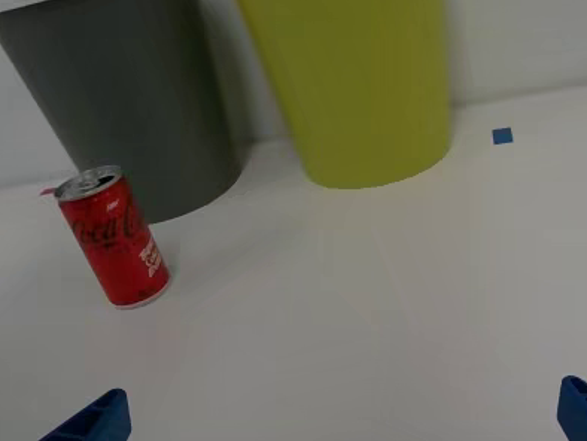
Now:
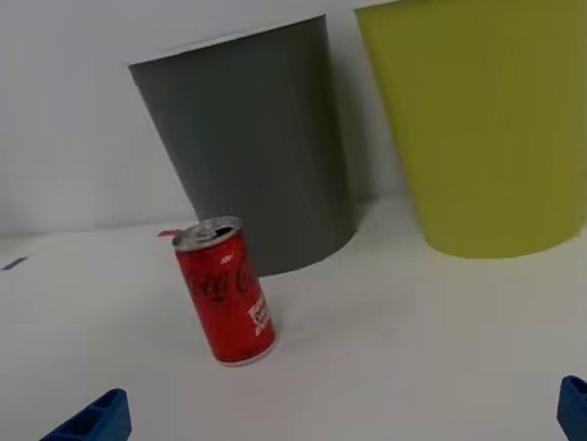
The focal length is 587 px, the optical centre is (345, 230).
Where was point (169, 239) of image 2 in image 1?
[51, 194]
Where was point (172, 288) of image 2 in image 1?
[59, 243]
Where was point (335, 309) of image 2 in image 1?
[225, 246]
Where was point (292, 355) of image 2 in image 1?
[186, 292]
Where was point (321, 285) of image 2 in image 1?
[209, 226]
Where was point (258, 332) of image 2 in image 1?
[151, 274]
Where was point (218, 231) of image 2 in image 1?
[100, 180]
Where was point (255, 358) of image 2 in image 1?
[150, 299]
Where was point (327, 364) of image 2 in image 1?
[219, 296]
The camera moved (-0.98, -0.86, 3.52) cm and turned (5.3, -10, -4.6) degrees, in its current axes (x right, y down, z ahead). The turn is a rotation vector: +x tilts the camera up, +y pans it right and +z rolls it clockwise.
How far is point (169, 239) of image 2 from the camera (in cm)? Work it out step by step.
In image 1: (51, 194)
Lens distortion: small
Corrected for the turn = (51, 194) rotated by (-5.3, 10, 4.6) degrees = (172, 231)
Shift in y = 231 - 239 = -8 px, too small to triangulate
Estimated depth: about 77.0 cm
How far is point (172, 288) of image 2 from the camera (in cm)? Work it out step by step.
In image 1: (59, 243)
Lens distortion: small
Corrected for the turn = (59, 243) rotated by (-5.3, 10, 4.6) degrees = (174, 277)
Shift in y = 277 - 288 = -11 px
Pixels from centre = 277 - 230 = 47 px
Depth = (focal length * move down - pixels from centre * move ahead) / shift = (587 * (-0.86) - 47 * 3.52) / (-11) = (-504.82 - 165.44) / (-11) = -670.26 / (-11) = 60.9 cm
